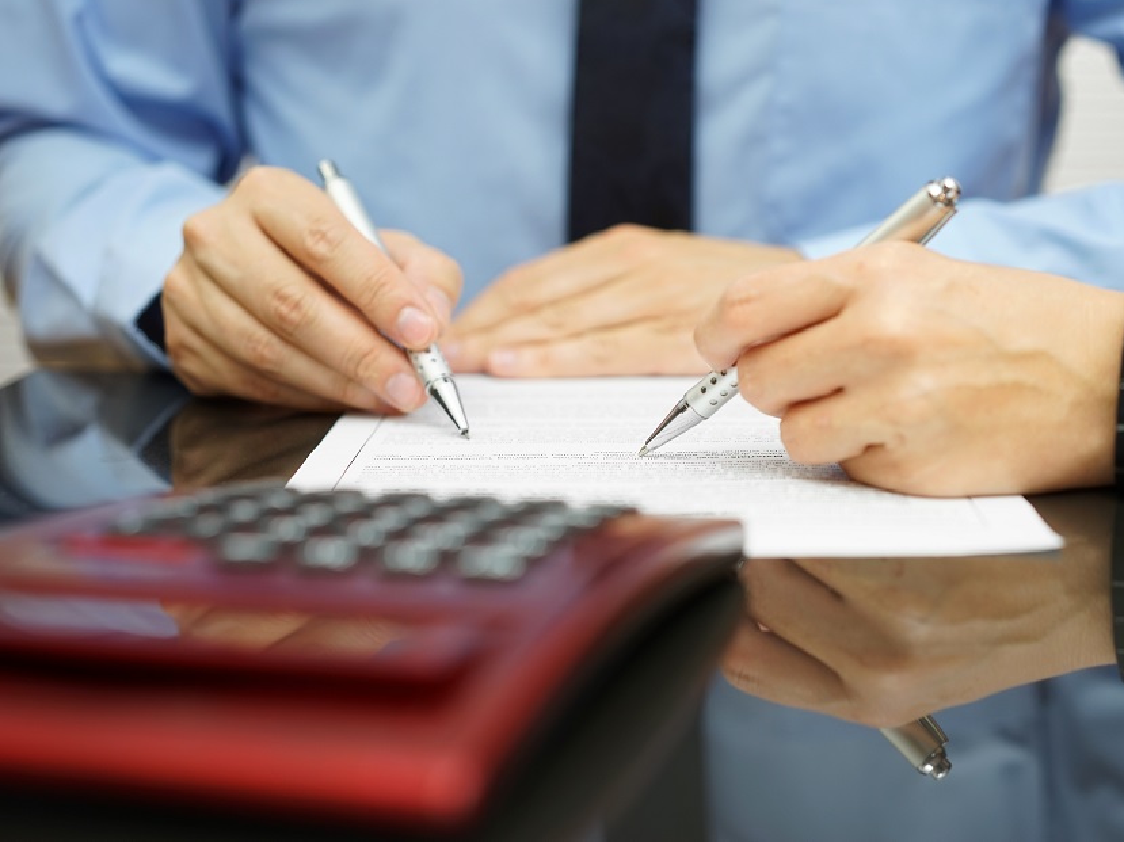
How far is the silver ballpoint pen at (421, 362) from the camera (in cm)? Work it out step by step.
Edge pixels: (326, 158), (465, 436)
Physical span parallel to the image plane ~ 10.6 cm
Span in the image = sqrt((465 - 326)**2 + (436 - 158)**2) = 311 px
Focal length ~ 2070 px
Depth = focal length * physical span / span in the image = 2070 * 10.6 / 311 = 70.6 cm
